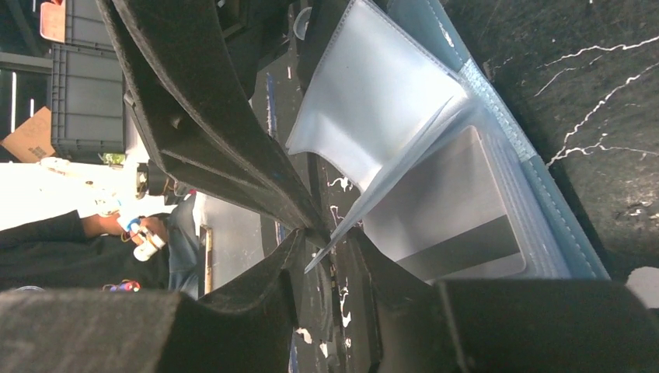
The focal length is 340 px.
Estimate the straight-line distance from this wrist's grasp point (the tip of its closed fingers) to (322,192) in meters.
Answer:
0.114

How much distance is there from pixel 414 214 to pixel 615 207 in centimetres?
7.8

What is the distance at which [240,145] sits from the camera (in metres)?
0.108

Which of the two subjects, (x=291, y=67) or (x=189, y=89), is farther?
(x=291, y=67)

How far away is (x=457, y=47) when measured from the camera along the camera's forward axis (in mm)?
137

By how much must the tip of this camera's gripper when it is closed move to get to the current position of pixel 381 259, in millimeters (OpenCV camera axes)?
(17, 2, -49)

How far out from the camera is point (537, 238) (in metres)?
0.112

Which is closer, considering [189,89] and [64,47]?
[189,89]

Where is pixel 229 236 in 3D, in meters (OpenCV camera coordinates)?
(-0.154, 0.071, 0.515)

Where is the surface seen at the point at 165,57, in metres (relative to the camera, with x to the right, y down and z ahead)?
(-0.040, -0.032, 0.081)

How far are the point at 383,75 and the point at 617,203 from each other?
0.314 feet

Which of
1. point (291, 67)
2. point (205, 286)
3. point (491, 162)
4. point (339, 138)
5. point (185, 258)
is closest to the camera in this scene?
point (491, 162)

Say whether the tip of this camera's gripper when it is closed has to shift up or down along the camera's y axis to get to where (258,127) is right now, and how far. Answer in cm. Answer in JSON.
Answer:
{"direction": "up", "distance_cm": 4.0}

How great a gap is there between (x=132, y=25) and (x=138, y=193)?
1064mm

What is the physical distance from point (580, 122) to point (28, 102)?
12.383ft

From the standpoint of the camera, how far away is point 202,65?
90 millimetres

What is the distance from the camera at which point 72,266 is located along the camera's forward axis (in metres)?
0.917

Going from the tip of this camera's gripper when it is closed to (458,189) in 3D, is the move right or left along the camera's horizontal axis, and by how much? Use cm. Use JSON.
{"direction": "right", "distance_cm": 5.5}

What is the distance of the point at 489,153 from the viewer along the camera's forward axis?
0.126 m

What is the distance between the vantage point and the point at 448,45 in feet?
0.461

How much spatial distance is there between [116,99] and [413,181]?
2341 mm

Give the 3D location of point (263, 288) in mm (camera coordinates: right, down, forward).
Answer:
(-15, 23, 78)

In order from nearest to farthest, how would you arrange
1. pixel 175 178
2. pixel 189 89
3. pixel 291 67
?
pixel 189 89 → pixel 175 178 → pixel 291 67

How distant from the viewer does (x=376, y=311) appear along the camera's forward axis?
68 millimetres

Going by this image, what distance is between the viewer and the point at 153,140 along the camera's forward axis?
12.2 centimetres

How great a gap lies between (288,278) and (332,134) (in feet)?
0.355

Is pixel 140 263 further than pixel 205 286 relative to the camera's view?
Yes
